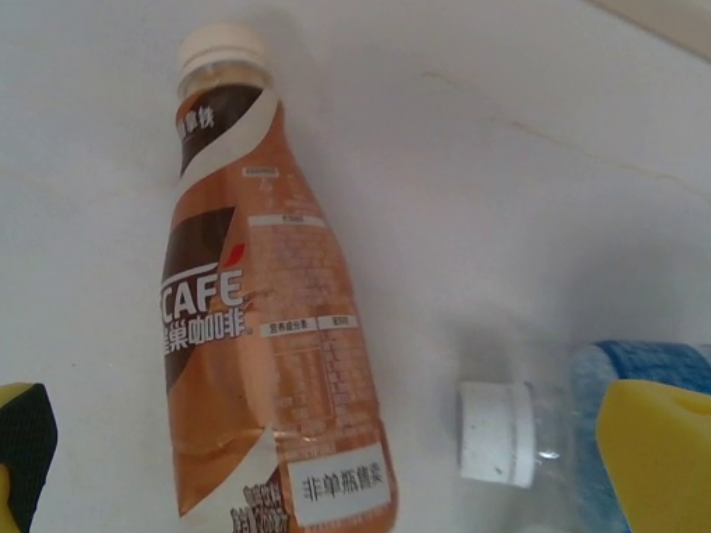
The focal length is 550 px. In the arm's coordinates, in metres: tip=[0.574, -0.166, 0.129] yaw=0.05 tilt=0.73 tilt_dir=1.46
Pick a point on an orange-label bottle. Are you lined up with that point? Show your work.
Orange-label bottle: pixel (281, 451)
Spot straight below the gripper: (300, 393)
Error right in the image: about -0.005 m
Error up in the image: about -0.013 m
Image right, in the arm's axes = (cos(yaw), sin(yaw)) = (cos(0.05), sin(0.05)) = (0.999, 0.050)
Image up, in the arm's axes = (-sin(yaw), cos(yaw)) = (-0.050, 0.999)
Move = error right * image right + error up * image up = -0.005 * (0.999, 0.050) + (-0.013) * (-0.050, 0.999) = (-0.004, -0.013) m
Target = tip + move = (0.574, -0.166) + (-0.004, -0.013) = (0.570, -0.179) m
Length of the move = sqrt((-0.004)^2 + (-0.013)^2) = 0.014 m
Lined up (within 0.02 m)? 0.014 < 0.02, so yes
